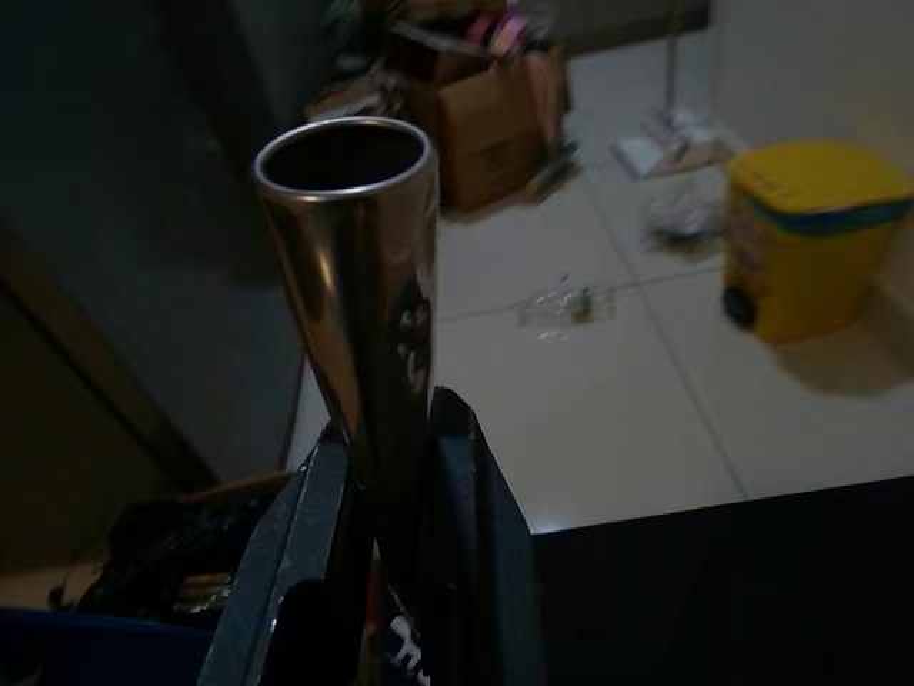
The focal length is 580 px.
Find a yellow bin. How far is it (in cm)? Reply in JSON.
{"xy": [817, 206], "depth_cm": 83.9}
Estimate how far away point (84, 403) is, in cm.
69.9
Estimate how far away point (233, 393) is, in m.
0.875
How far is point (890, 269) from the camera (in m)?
0.923
